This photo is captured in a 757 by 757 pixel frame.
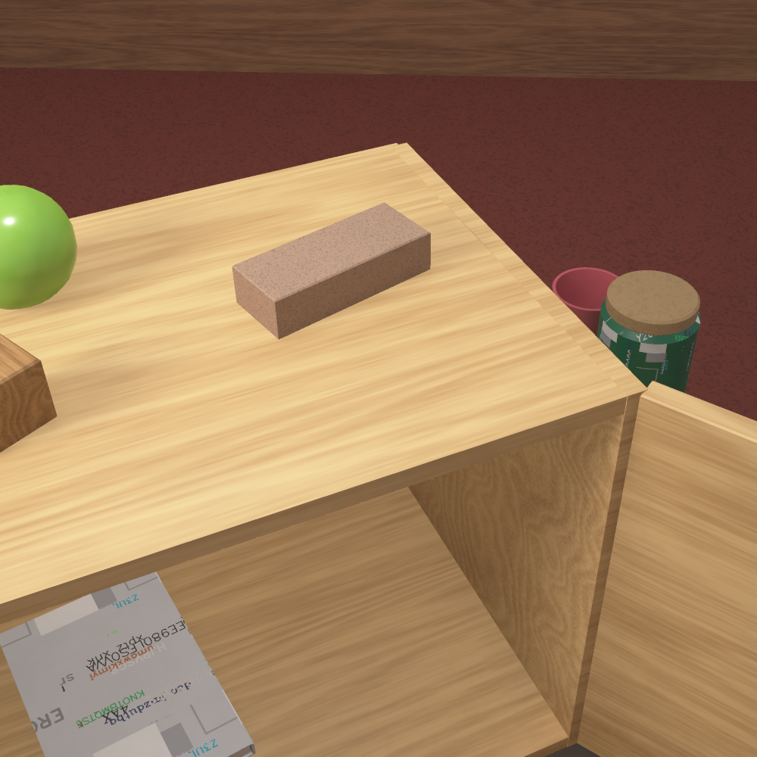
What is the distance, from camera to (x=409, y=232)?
1.910ft

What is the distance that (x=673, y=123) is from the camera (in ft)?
9.967

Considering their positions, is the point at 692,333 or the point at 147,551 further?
the point at 692,333

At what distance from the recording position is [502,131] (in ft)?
9.928

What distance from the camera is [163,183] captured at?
2.843m

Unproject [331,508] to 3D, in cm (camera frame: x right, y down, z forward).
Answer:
(-2.1, 5.8, 47.4)

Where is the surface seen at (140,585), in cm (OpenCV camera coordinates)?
(-17.9, 15.6, 79.8)

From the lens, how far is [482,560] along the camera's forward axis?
76.9 cm

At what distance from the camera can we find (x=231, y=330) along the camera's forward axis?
560 millimetres

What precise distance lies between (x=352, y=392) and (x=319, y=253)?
90 mm

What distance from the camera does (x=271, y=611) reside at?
794 millimetres

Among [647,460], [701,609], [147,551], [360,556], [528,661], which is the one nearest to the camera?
[147,551]

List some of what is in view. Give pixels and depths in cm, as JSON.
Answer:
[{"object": "book", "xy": [122, 679], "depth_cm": 73.6}]

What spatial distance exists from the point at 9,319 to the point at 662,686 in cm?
42.8

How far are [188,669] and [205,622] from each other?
0.051 m

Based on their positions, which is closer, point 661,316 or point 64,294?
point 64,294

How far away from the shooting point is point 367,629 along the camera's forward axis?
77.9cm

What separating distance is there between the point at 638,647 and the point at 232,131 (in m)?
2.655
